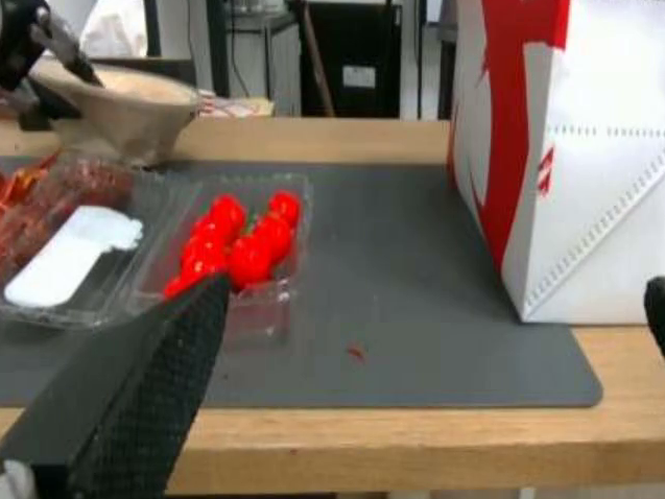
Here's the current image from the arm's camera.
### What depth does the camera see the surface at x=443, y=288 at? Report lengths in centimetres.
approximately 36.6 centimetres

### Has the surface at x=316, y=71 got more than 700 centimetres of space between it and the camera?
no

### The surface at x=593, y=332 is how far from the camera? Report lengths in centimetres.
approximately 31.4 centimetres

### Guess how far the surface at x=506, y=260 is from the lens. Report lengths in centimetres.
approximately 34.1 centimetres

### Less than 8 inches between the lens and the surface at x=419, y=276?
no

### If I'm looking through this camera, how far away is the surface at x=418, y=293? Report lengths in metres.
approximately 0.361 metres

